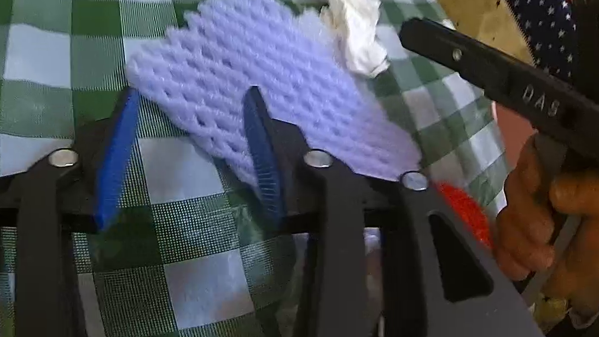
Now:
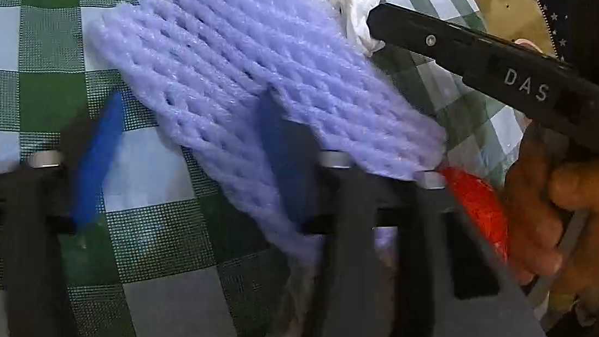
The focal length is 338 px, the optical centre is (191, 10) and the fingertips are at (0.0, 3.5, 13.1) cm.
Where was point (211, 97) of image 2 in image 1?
[235, 114]
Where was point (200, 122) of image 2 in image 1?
[228, 136]
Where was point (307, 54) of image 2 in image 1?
[311, 78]
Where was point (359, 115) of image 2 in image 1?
[352, 131]
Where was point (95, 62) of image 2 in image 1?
[136, 84]
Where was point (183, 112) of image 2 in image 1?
[213, 130]
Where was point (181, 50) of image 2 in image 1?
[207, 76]
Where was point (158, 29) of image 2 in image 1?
[185, 60]
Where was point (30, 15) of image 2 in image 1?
[79, 41]
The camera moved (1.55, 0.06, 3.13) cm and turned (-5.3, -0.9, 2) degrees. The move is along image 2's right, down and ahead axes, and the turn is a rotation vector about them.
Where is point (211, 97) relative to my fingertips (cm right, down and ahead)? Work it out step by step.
Match in image 1: (235, 114)
Lens distortion: small
Without the rotation = (235, 114) rotated by (5.3, 0.9, -2) degrees = (242, 79)
Shift in x = 242 - 211 = 31 px
Pixels from centre = 242 - 191 = 51 px
Depth = (focal length * move right - pixels from centre * move ahead) / shift = (338 * 1.55 - 51 * 3.13) / 31 = (523.9 - 159.63) / 31 = 364.27 / 31 = 11.8 cm
Right of the camera = (x - centre x) * depth / focal length = (211 - 191) * 11.8 / 338 = 0.7 cm
Down from the camera = (y - centre y) * depth / focal length = (97 - 10) * 11.8 / 338 = 3.0 cm
From the fingertips = (right, down, depth) - fingertips = (0.7, 3.0, 11.8) - (0.0, 3.5, 13.1) = (0.7, -0.5, -1.3) cm
Between the fingers? yes
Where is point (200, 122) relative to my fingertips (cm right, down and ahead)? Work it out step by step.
Match in image 1: (228, 136)
Lens distortion: small
Without the rotation = (228, 136) rotated by (5.3, 0.9, -2) degrees = (236, 100)
Shift in x = 236 - 200 = 36 px
Pixels from centre = 236 - 191 = 45 px
Depth = (focal length * move right - pixels from centre * move ahead) / shift = (338 * 1.55 - 45 * 3.13) / 36 = (523.9 - 140.85) / 36 = 383.05 / 36 = 10.6 cm
Right of the camera = (x - centre x) * depth / focal length = (200 - 191) * 10.6 / 338 = 0.3 cm
Down from the camera = (y - centre y) * depth / focal length = (122 - 10) * 10.6 / 338 = 3.5 cm
From the fingertips = (right, down, depth) - fingertips = (0.3, 3.5, 10.6) - (0.0, 3.5, 13.1) = (0.3, 0.0, -2.5) cm
Between the fingers? yes
